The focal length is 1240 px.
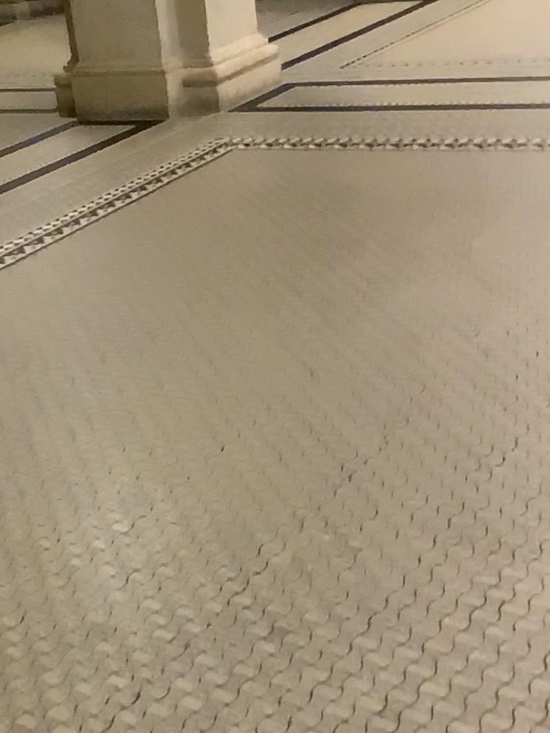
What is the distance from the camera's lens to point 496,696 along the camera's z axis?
2041 mm

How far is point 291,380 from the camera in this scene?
3376 mm

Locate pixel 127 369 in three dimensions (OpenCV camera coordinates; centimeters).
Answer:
(-42, 1, 356)

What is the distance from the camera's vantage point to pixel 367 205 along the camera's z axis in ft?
16.0

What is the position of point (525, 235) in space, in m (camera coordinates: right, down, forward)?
(0.84, -0.44, 4.36)

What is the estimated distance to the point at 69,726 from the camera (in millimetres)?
2048

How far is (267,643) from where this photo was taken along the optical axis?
2.23 m

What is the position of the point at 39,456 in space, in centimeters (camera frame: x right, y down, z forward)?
(-59, 22, 306)

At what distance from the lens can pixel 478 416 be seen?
305cm

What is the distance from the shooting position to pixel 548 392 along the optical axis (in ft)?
10.3

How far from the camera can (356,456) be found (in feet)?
9.56

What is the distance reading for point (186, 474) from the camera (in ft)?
9.52
